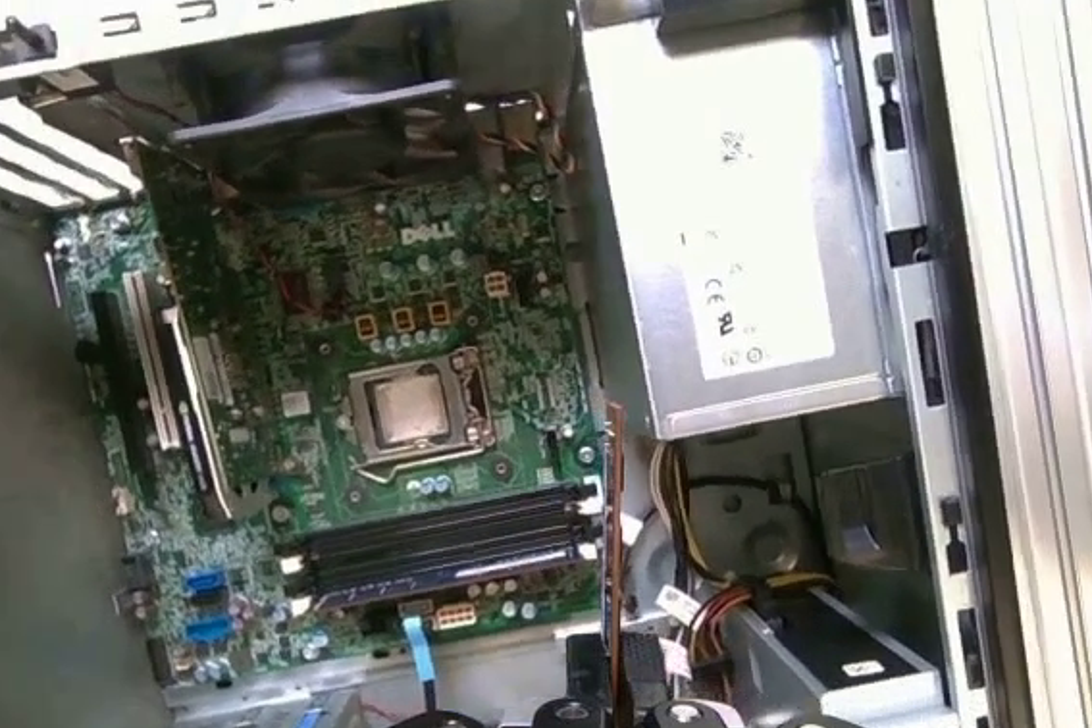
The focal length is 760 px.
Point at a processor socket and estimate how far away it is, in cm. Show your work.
Pixel: (420, 409)
Opposite edges: (357, 425), (487, 396)
Size in pixels = sqrt((487 - 357)^2 + (425 - 396)^2) = 133 px
Real size ≈ 6.6 cm
Distance from the camera = focal length * real size / size in pixels = 760 * 6.6 / 133 = 37.7 cm
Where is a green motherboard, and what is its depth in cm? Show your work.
Pixel: (316, 311)
Opposite edges: (101, 429), (581, 346)
Size in pixels = sqrt((581 - 101)^2 + (429 - 346)^2) = 487 px
Real size ≈ 24.5 cm
Distance from the camera = focal length * real size / size in pixels = 760 * 24.5 / 487 = 38.2 cm
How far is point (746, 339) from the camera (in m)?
0.242
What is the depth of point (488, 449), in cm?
38.6
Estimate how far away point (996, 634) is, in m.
0.239
